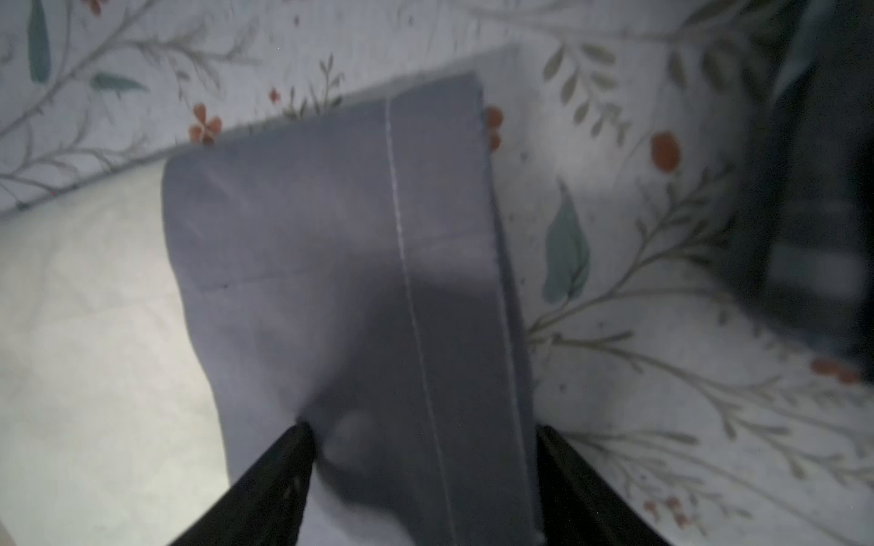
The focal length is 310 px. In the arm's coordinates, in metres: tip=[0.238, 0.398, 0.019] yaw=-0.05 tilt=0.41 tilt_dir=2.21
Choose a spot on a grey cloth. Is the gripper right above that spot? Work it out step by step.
Grey cloth: at (338, 258)
Going straight down, the gripper lands at: (434, 424)
Error right in the picture ≈ -0.023 m
Error up in the picture ≈ 0.054 m
Picture right, in the arm's axes = (cos(yaw), sin(yaw)) = (cos(-0.05), sin(-0.05)) = (0.999, -0.050)
Picture up, in the arm's axes = (-sin(yaw), cos(yaw)) = (0.050, 0.999)
Move = error right × picture right + error up × picture up = -0.023 × (0.999, -0.050) + 0.054 × (0.050, 0.999) = (-0.020, 0.055) m
Goal = tip + move = (0.238, 0.398) + (-0.020, 0.055) = (0.218, 0.453) m
Length of the move = √((-0.020)² + 0.055²) = 0.059 m
Lined up (within 0.02 m)? 0.059 ≥ 0.02, so no
